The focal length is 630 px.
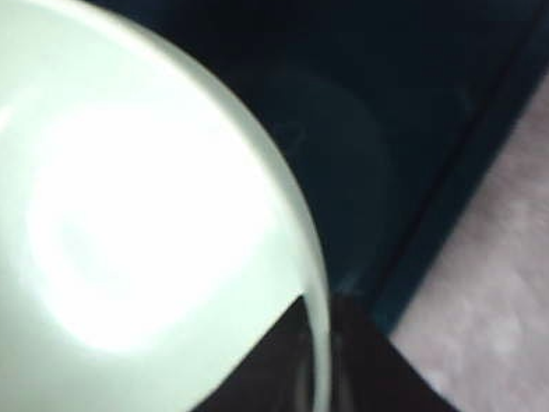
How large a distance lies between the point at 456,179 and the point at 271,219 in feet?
0.275

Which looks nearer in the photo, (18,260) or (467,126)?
(18,260)

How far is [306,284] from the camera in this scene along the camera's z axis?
108 millimetres

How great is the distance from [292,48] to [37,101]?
0.287ft

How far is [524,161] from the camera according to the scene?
0.199 m

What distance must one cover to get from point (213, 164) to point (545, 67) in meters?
0.113

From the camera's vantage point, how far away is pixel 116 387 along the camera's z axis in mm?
168

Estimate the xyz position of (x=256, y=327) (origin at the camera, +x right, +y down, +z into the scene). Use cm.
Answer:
(-0.4, 2.8, 15.1)

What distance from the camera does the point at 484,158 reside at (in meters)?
0.200

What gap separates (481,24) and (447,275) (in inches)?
3.26

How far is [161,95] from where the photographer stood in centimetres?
14.2

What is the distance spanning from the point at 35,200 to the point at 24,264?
0.018 metres

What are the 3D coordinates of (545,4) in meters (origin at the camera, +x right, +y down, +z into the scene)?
(0.083, -0.062, 0.185)

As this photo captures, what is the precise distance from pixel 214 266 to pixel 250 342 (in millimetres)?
22

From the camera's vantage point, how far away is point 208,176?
0.501 feet

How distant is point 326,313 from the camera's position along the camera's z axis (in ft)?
0.361

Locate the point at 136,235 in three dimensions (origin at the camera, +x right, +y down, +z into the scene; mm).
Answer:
(-35, 7, 165)

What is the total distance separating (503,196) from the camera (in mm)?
202

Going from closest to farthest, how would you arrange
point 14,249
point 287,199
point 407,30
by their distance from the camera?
1. point 287,199
2. point 14,249
3. point 407,30

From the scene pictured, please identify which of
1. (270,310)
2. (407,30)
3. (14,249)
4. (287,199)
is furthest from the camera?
(407,30)

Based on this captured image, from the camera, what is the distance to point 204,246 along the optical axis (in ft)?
0.529

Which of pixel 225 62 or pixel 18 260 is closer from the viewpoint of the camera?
pixel 18 260

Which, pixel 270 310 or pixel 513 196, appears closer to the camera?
pixel 270 310
